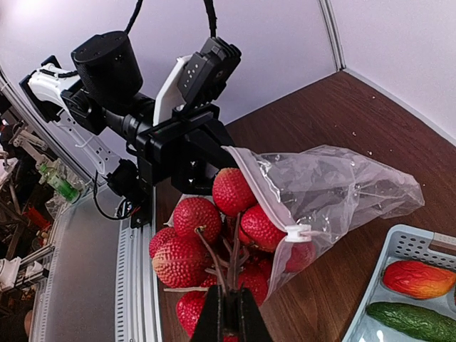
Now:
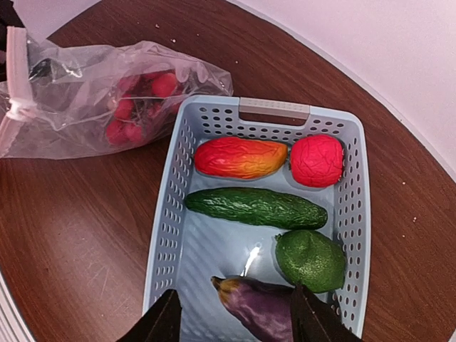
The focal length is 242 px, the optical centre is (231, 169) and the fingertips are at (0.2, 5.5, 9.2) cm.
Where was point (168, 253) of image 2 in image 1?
out of view
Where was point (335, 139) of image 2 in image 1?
out of view
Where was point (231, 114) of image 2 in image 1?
[423, 244]
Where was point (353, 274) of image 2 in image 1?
out of view
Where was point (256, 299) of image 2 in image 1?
out of view
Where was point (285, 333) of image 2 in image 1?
out of view
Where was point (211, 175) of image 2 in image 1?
[394, 291]
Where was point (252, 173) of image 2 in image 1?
[426, 295]
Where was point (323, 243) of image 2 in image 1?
out of view
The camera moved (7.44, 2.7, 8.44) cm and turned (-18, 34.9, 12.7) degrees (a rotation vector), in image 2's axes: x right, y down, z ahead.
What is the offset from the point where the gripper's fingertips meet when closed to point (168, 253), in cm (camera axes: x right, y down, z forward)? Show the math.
Same point in image 1: out of view, so can't triangulate
Depth ≈ 24.0 cm
Right of the camera ≈ -6.7 cm
Down from the camera ≈ 8.9 cm
Offset = (right, down, depth) - fingertips = (-6.7, 8.9, 24.0) - (0.2, 5.5, 9.2) = (-6.9, 3.4, 14.8) cm
Between the fingers? no
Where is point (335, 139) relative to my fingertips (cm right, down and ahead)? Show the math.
Same point in image 1: out of view, so can't triangulate
Depth ≈ 26.4 cm
Right of the camera ≈ 12.2 cm
Down from the camera ≈ -3.5 cm
Offset = (right, down, depth) - fingertips = (12.2, -3.5, 26.4) - (0.2, 5.5, 9.2) = (12.0, -9.0, 17.2) cm
Between the fingers? no
